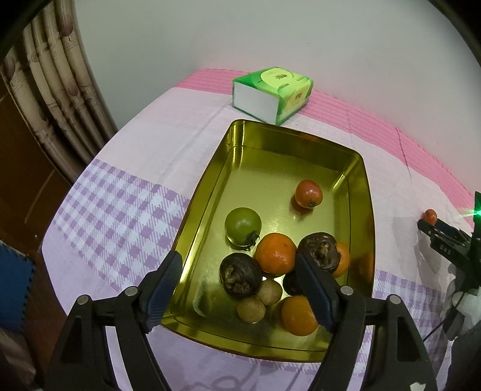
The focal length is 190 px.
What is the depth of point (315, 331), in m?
0.14
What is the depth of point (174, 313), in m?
0.15
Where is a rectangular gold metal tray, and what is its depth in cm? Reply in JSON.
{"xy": [256, 168], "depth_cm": 23.6}
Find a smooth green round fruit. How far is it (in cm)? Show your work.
Pixel: (243, 224)
Opposite edges: (236, 245), (248, 208)
Apparent size = sqrt((248 - 236)^2 + (245 - 208)^2) = 39 px
True size: about 3.6 cm
Distance = focal length * true size / apparent size = 190 * 3.6 / 39 = 17.5 cm
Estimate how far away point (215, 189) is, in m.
0.21
